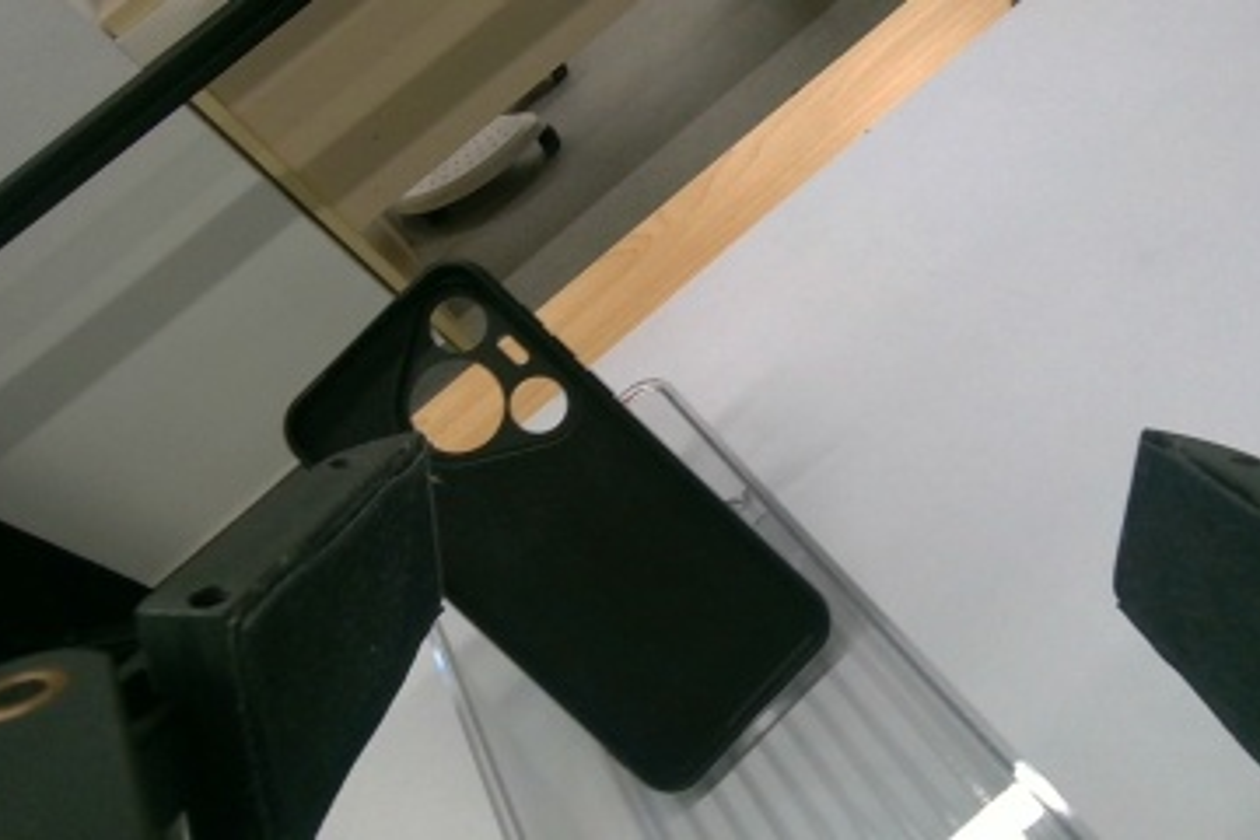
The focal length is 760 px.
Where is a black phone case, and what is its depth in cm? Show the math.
Position in the image: (607, 572)
Endpoints: (365, 336), (754, 714)
Size in the image = sqrt((754 - 365)^2 + (714 - 336)^2) = 542 px
True size ≈ 16.6 cm
Depth = focal length * true size / size in the image = 760 * 16.6 / 542 = 23.3 cm
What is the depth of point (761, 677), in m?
0.233
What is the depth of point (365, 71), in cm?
115.3
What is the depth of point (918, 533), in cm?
25.0
